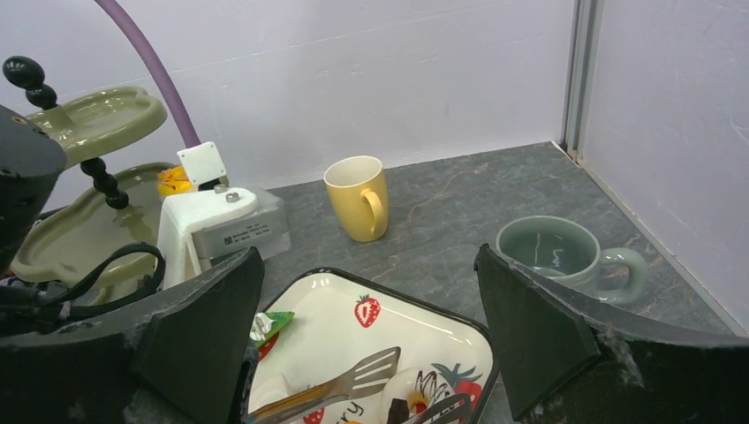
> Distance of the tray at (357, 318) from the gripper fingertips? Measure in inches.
The fingertips are 11.8 in from the tray at (357, 318).
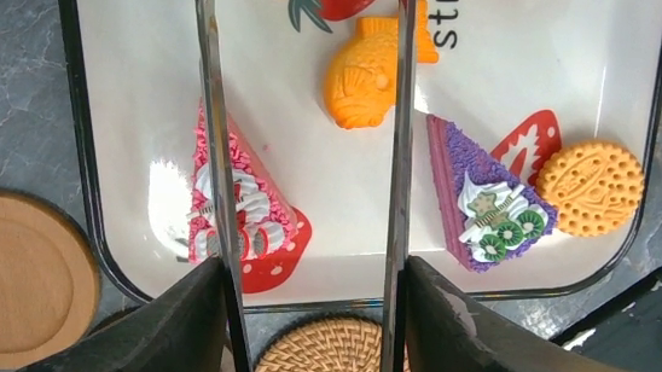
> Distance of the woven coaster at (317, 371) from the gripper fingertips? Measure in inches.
The fingertips are 5.7 in from the woven coaster at (317, 371).
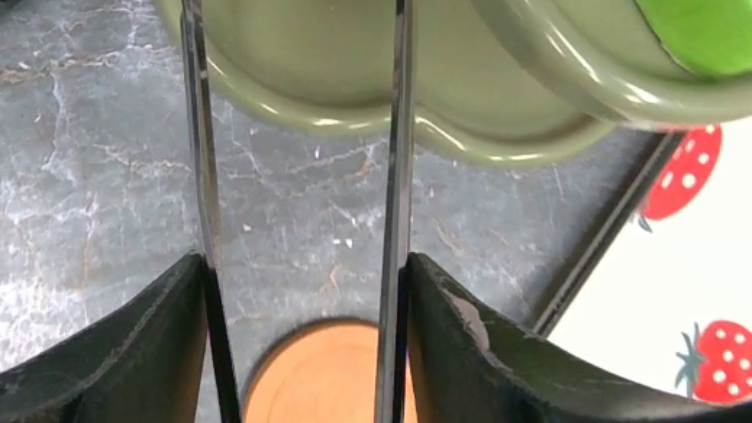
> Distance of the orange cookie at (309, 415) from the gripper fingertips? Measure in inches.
The fingertips are 5.9 in from the orange cookie at (309, 415).
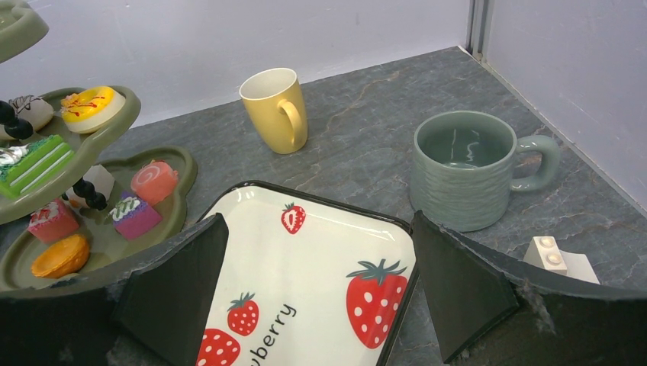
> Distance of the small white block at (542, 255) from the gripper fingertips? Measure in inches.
The fingertips are 8.4 in from the small white block at (542, 255).
